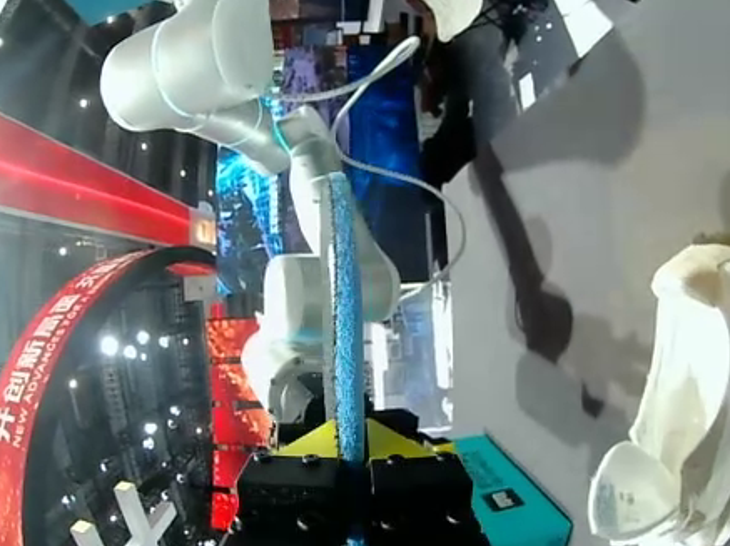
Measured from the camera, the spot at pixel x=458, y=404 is 90.5 cm away.
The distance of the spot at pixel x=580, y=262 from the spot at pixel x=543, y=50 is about 165.5 cm.
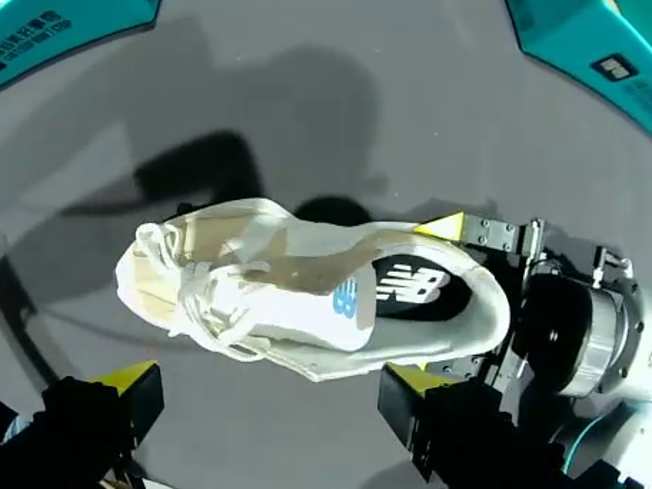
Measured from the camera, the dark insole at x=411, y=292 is 22.0 cm away.
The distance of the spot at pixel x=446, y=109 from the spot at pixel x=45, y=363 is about 59.1 cm.
